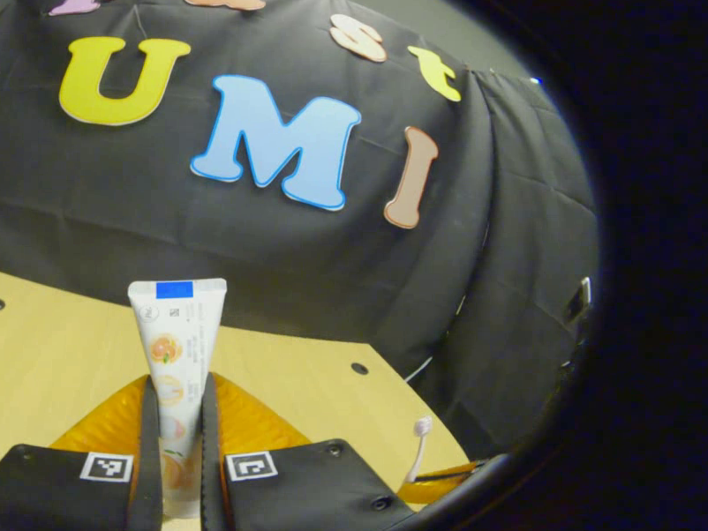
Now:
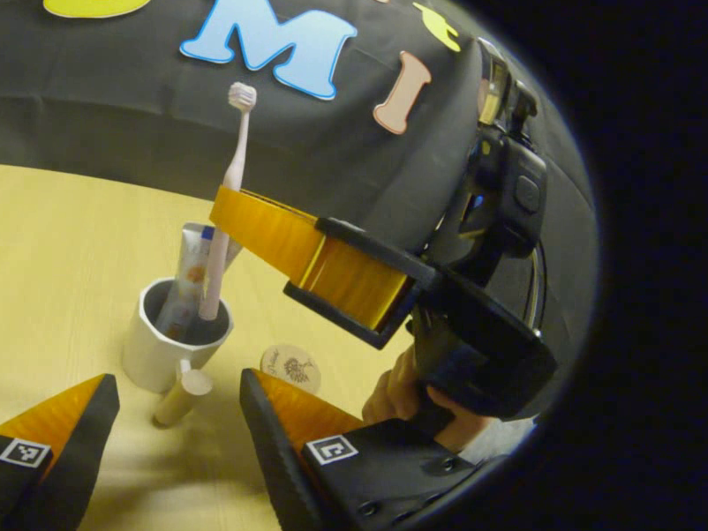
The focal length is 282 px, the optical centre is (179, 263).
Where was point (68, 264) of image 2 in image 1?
[84, 391]
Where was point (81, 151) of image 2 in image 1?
[102, 274]
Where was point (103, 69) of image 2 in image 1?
[120, 194]
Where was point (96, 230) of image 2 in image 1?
[113, 359]
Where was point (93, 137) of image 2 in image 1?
[113, 261]
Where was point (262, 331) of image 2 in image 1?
hidden
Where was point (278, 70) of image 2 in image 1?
[286, 183]
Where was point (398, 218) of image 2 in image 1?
[413, 315]
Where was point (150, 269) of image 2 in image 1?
hidden
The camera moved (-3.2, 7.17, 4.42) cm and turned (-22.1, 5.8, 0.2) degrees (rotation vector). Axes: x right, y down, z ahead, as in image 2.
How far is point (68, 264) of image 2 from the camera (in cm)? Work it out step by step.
Same point in image 1: (84, 391)
Lens distortion: too large to triangulate
Depth: about 38.7 cm
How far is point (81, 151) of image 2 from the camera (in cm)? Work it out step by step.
Same point in image 1: (102, 274)
Lens distortion: too large to triangulate
Depth: about 58.4 cm
